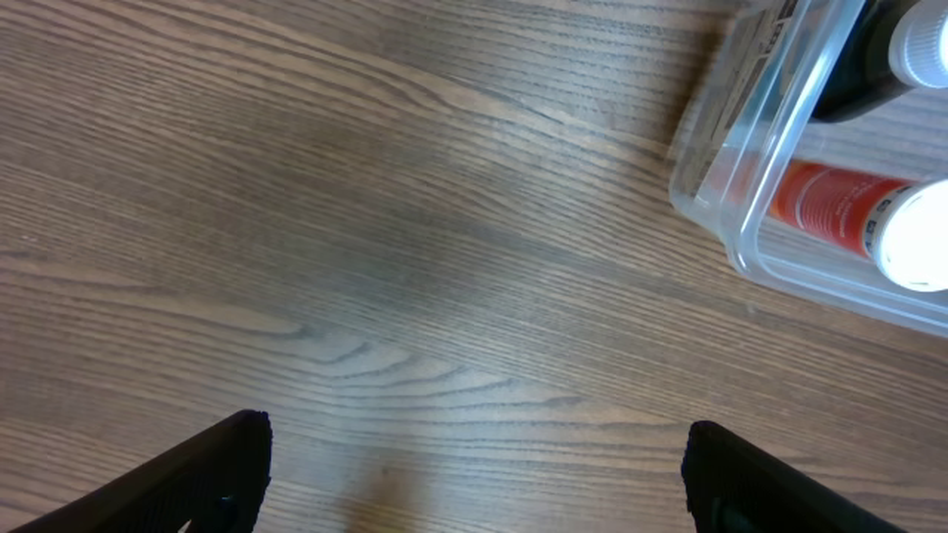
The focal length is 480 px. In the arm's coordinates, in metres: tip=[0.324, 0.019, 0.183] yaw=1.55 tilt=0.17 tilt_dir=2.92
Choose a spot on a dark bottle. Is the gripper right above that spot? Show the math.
Dark bottle: pixel (893, 58)
Spot straight below the gripper: (463, 230)
Gap right in the image ≈ 0.148 m
Gap up in the image ≈ 0.084 m
Image right, in the arm's axes = (cos(yaw), sin(yaw)) = (cos(1.55), sin(1.55)) = (0.021, 1.000)
Image up, in the arm's axes = (-sin(yaw), cos(yaw)) = (-1.000, 0.021)
Move = gap right * image right + gap up * image up = 0.148 * (0.021, 1.000) + 0.084 * (-1.000, 0.021) = (-0.081, 0.150) m
Target = tip + move = (0.324, 0.019) + (-0.081, 0.150) = (0.243, 0.169) m
Distance to move = sqrt((-0.081)^2 + 0.150^2) = 0.170 m
Lined up (within 0.02 m)? 0.170 >= 0.02, so no
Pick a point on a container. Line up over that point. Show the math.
Container: pixel (748, 111)
Spot straight below the gripper: (463, 230)
Gap right in the image ≈ 0.119 m
Gap up in the image ≈ 0.066 m
Image right, in the arm's axes = (cos(yaw), sin(yaw)) = (cos(1.55), sin(1.55)) = (0.021, 1.000)
Image up, in the arm's axes = (-sin(yaw), cos(yaw)) = (-1.000, 0.021)
Move = gap right * image right + gap up * image up = 0.119 * (0.021, 1.000) + 0.066 * (-1.000, 0.021) = (-0.064, 0.120) m
Target = tip + move = (0.324, 0.019) + (-0.064, 0.120) = (0.260, 0.139) m
Distance to move = sqrt((-0.064)^2 + 0.120^2) = 0.136 m
Lined up before moving (within 0.02 m)? 0.136 >= 0.02, so no
